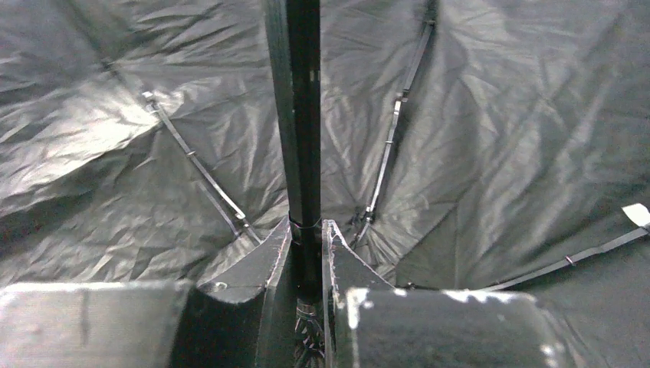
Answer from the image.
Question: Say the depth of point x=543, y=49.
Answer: About 0.306 metres

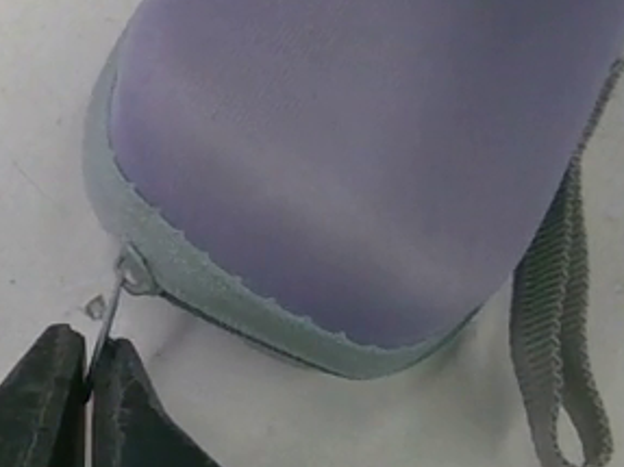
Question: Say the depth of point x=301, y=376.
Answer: About 0.178 metres

